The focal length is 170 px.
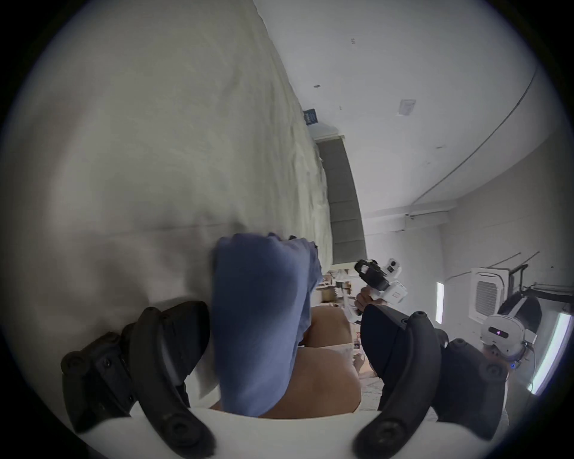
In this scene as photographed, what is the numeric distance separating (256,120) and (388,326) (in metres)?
0.256

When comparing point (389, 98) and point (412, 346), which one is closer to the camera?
point (412, 346)

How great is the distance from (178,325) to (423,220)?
5.874m

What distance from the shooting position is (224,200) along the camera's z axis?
0.125 meters

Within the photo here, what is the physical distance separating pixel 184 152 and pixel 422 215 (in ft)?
19.336

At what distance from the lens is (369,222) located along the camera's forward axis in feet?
15.205

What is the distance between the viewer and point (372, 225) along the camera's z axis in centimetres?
459.4

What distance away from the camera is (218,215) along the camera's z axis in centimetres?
11.6

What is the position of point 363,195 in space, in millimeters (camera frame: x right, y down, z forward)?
(1609, -732, 3320)

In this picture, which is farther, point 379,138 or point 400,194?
point 400,194

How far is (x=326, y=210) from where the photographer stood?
3.855ft

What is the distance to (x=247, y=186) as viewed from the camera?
165mm

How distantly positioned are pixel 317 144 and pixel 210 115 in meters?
1.530

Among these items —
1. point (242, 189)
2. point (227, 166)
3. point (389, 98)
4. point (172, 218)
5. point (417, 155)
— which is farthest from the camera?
point (417, 155)

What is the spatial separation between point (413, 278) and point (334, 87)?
16.974ft

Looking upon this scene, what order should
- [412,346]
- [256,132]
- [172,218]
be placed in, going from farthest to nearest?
[256,132] → [172,218] → [412,346]

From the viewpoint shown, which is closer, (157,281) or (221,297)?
(157,281)

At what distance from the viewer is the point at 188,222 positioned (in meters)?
0.088

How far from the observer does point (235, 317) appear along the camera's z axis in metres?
0.087

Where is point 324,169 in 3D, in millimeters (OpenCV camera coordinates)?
(317, -511, 1358)

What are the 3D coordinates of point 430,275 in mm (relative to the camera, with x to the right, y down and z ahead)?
(4319, 1374, 3784)

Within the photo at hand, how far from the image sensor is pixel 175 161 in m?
0.077

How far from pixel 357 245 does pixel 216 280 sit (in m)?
1.245
